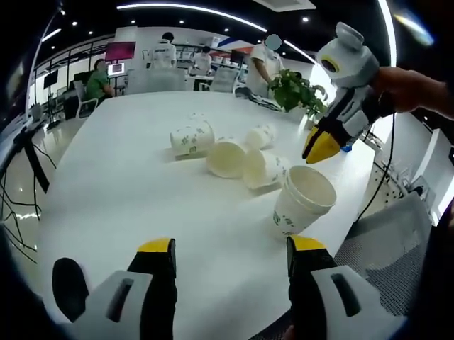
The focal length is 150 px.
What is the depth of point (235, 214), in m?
0.23
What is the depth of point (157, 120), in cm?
46.9
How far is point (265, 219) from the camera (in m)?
0.23
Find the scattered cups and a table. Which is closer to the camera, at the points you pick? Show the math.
Scattered cups: pixel (228, 157), depth ≈ 27.5 cm
Table: pixel (128, 184), depth ≈ 22.7 cm
Comparison: 22.7 < 27.5
Closer to the camera: table
